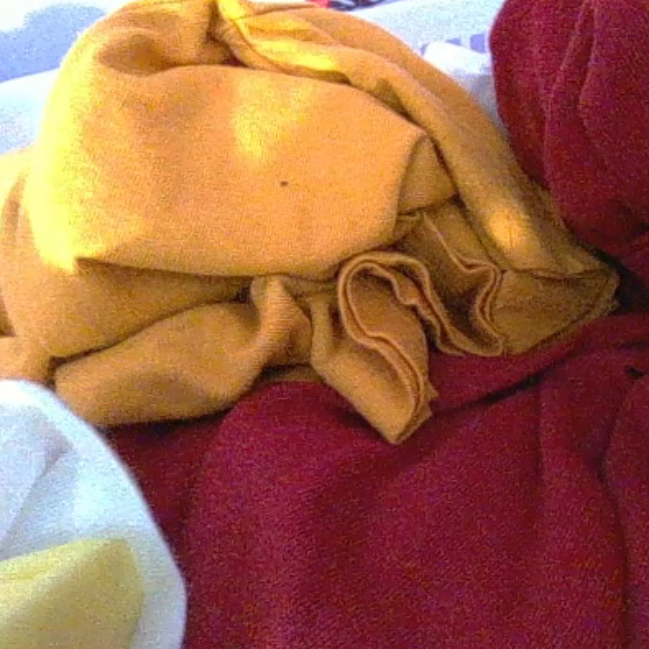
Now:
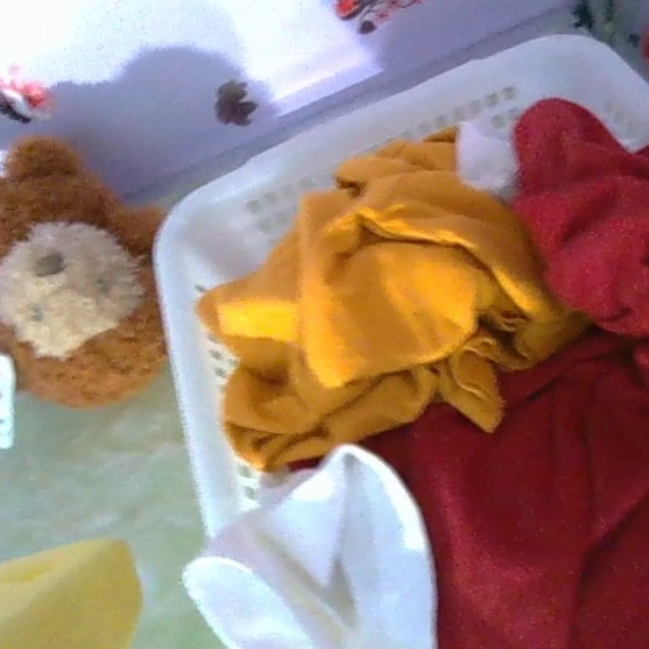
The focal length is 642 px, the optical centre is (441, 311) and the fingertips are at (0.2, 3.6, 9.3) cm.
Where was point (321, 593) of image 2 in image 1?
out of view
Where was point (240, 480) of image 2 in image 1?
out of view
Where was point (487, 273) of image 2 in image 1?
[432, 147]
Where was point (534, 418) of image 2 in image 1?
[492, 432]
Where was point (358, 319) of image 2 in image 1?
[157, 156]
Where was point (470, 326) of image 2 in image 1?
[386, 221]
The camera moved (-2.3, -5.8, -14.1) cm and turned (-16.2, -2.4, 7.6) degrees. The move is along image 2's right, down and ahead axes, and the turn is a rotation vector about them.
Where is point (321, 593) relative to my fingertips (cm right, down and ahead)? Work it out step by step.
In image 1: out of view, so can't triangulate
Depth by eye ≈ 23.4 cm
Right of the camera = (x − centre x) × depth / focal length = (321 − 441) × 23.4 / 642 = -4.4 cm
Down from the camera = (y − centre y) × depth / focal length = (593 − 311) × 23.4 / 642 = 10.3 cm
Offset = (right, down, depth) − fingertips = (-4.4, 10.3, 23.4) − (0.2, 3.6, 9.3) = (-4.6, 6.7, 14.1) cm
If I closed now, would that point be between the fingertips? no
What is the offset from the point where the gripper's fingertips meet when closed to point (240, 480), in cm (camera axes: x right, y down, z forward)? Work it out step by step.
In image 1: out of view, so can't triangulate
Depth by eye ≈ 26.5 cm
Right of the camera = (x − centre x) × depth / focal length = (240 − 441) × 26.5 / 642 = -8.3 cm
Down from the camera = (y − centre y) × depth / focal length = (480 − 311) × 26.5 / 642 = 7.0 cm
Offset = (right, down, depth) − fingertips = (-8.3, 7.0, 26.5) − (0.2, 3.6, 9.3) = (-8.5, 3.4, 17.2) cm
If I closed now, would that point be between the fingertips? no
